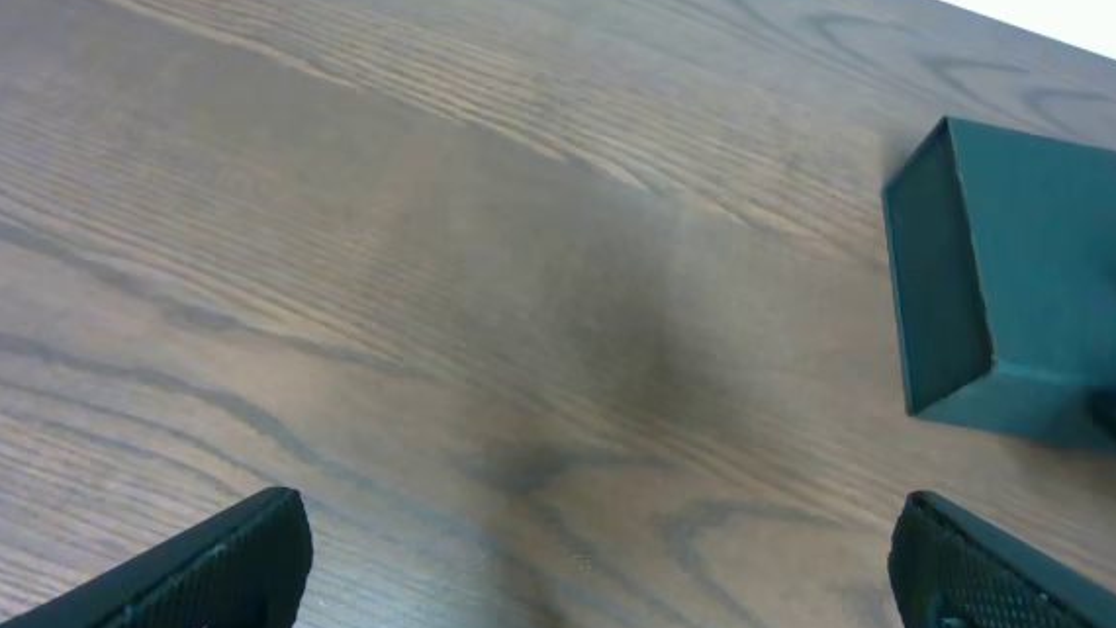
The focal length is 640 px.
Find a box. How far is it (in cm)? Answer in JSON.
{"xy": [1054, 233], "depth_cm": 36.7}
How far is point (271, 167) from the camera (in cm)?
41.0
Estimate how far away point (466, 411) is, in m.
0.354
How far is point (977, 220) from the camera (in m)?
0.364
